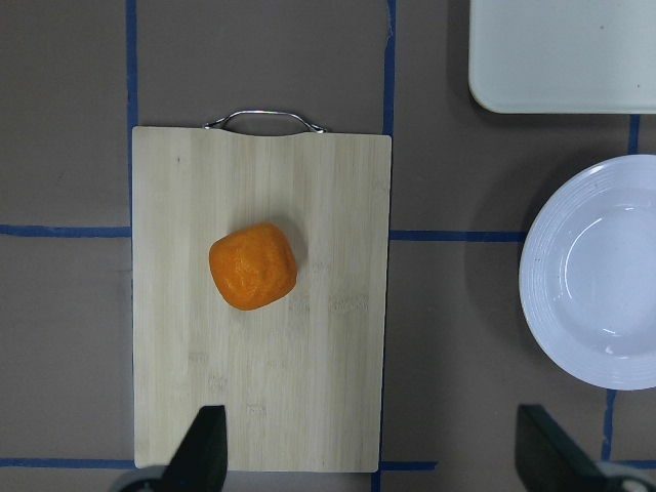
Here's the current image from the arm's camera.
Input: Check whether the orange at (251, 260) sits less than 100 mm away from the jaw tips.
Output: No
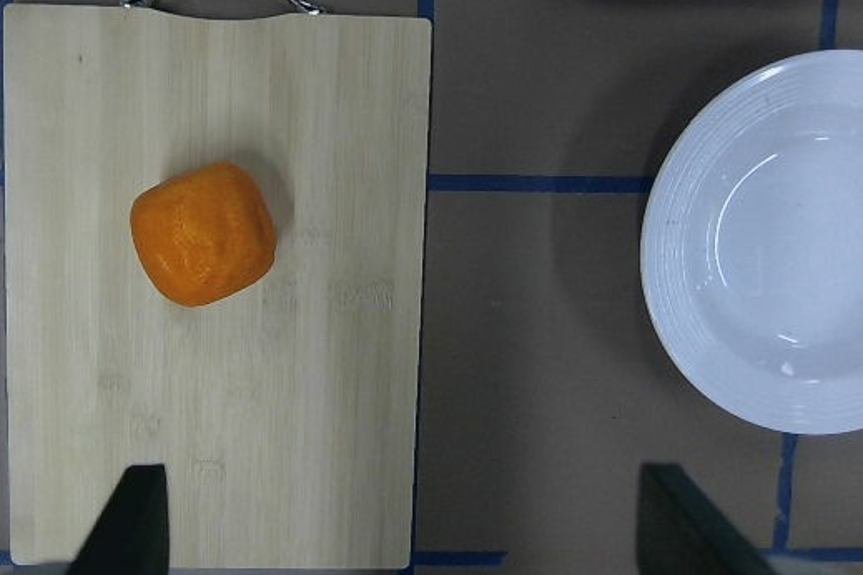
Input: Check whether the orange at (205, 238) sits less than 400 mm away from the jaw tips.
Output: Yes
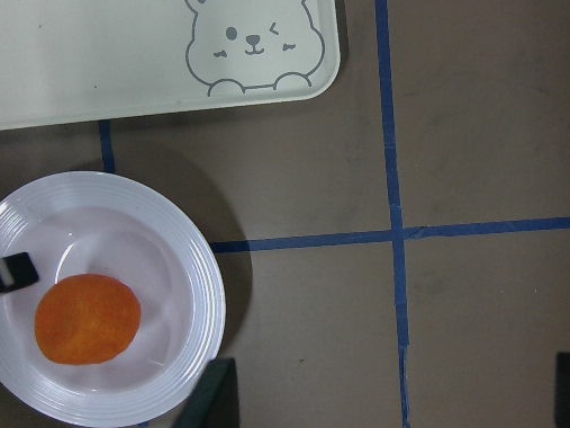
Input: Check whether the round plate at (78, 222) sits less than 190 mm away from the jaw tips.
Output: No
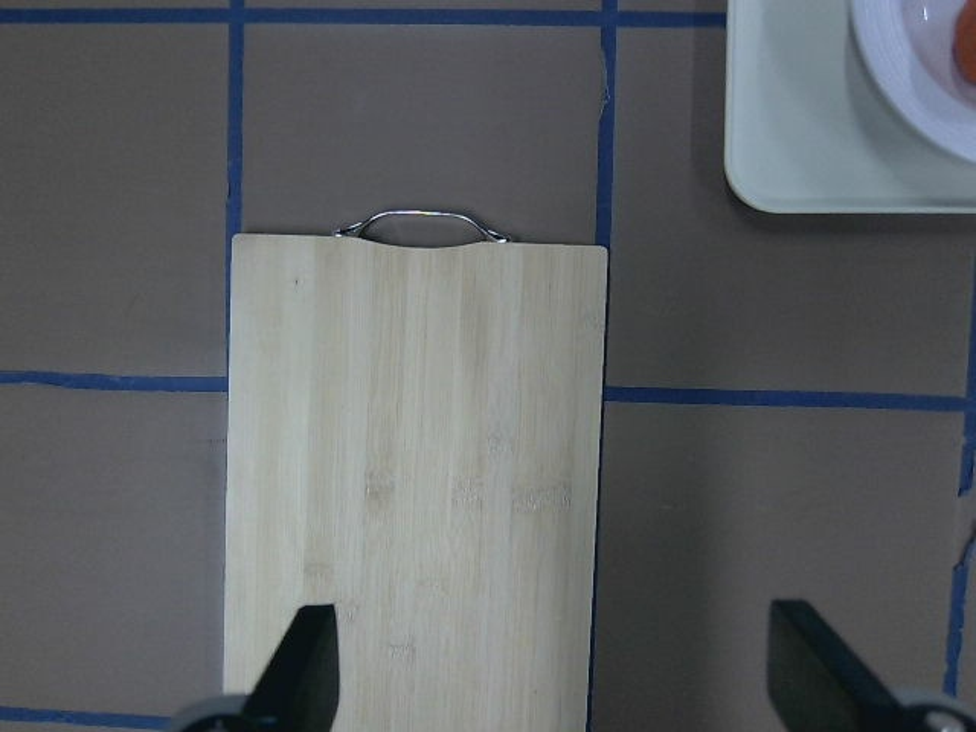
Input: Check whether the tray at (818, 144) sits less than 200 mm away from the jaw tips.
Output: No
